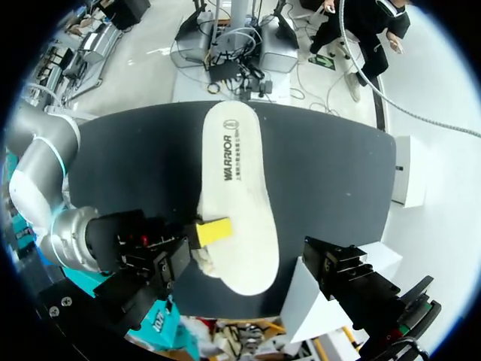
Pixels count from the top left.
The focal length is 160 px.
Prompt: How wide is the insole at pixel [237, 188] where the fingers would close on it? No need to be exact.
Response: around 3 inches

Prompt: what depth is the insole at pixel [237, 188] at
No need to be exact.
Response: around 7 inches

